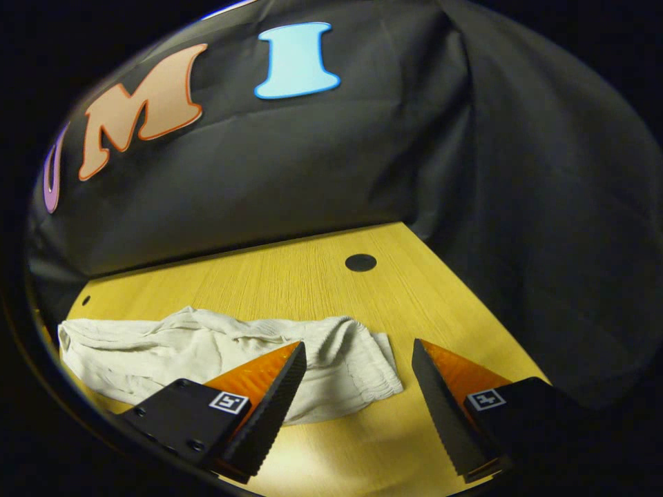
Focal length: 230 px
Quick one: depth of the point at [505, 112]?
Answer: 35.1 centimetres.
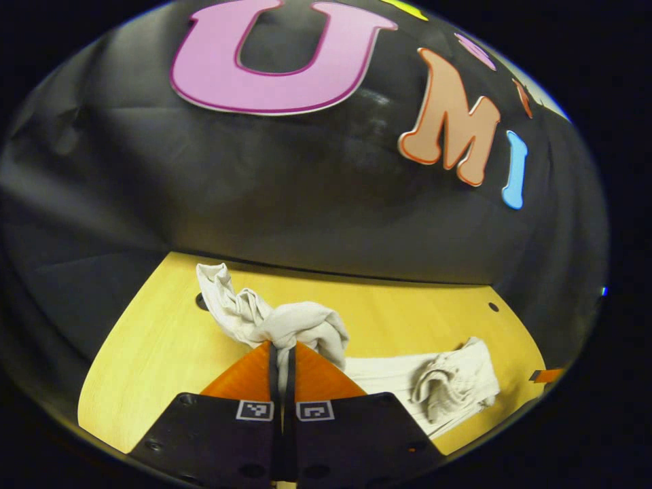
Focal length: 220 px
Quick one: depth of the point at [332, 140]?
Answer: 29.3 centimetres.
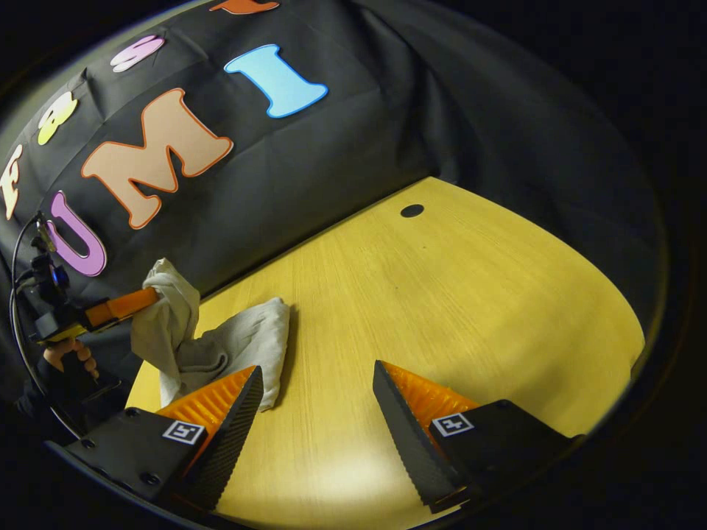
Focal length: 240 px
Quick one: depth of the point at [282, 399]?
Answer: 26.1 centimetres.
